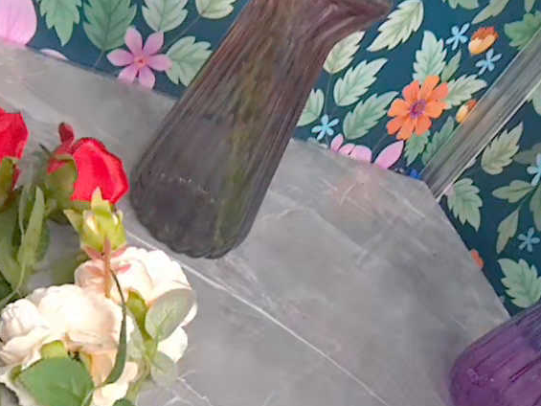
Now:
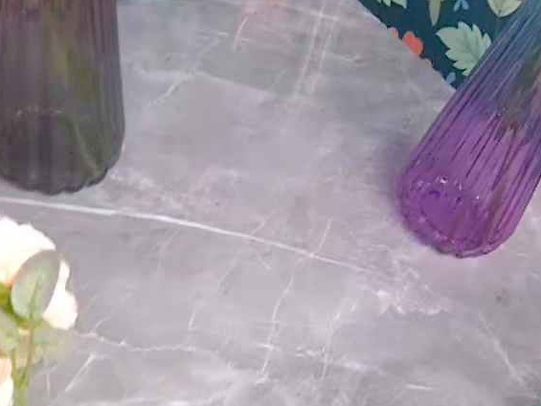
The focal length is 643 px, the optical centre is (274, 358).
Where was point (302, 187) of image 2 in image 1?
[374, 333]
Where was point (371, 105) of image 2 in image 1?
[438, 293]
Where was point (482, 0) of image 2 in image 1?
out of view
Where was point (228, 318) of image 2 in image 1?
out of view
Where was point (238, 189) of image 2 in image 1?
[324, 312]
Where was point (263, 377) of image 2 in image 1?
out of view
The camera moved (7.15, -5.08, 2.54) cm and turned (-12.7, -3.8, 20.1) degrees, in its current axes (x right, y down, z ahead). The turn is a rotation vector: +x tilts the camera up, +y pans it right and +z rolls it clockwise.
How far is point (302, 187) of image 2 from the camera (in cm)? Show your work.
Same point in image 1: (374, 333)
Lens distortion: small, but non-square pixels can throw off triangulation
Depth ≈ 53.8 cm
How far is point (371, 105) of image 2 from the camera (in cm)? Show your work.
Same point in image 1: (438, 293)
Lens distortion: small, but non-square pixels can throw off triangulation
Depth ≈ 64.3 cm
